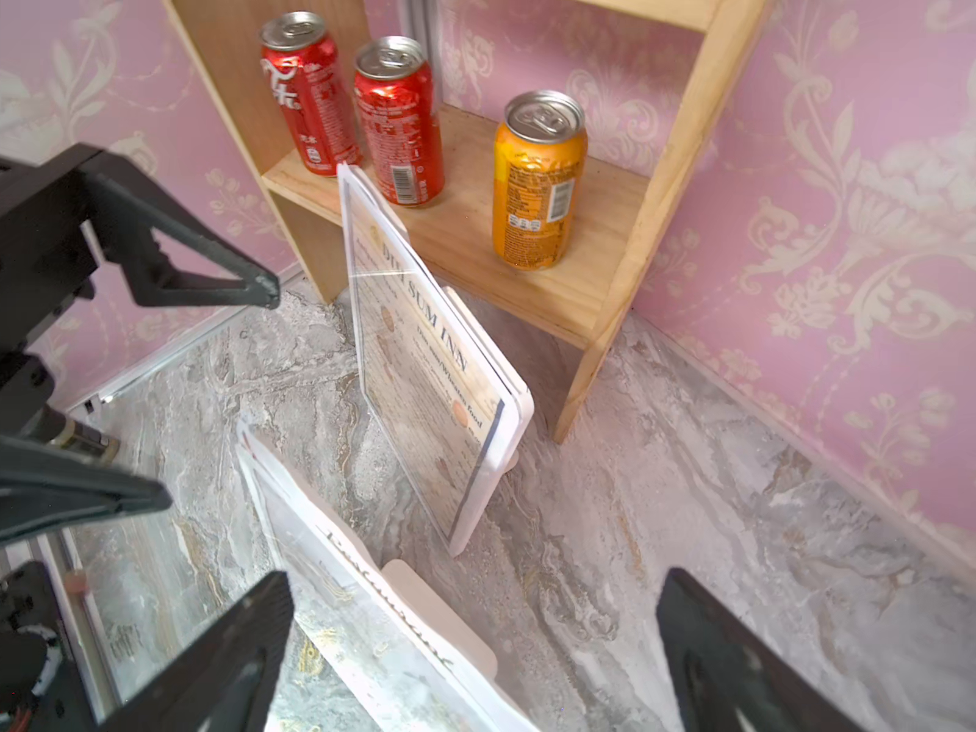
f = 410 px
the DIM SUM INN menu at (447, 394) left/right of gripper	left
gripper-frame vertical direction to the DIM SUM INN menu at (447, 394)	down
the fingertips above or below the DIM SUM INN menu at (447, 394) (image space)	below
